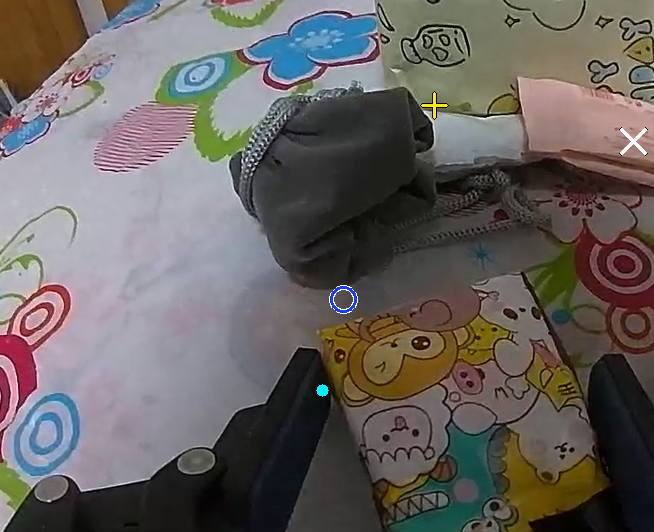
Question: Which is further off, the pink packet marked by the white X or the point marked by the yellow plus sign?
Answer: point marked by the yellow plus sign

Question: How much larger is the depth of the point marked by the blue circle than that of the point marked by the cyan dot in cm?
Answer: 4.3

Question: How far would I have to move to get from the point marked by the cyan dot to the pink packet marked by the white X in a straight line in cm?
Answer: 12.1

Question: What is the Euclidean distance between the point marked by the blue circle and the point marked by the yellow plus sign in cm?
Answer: 8.1

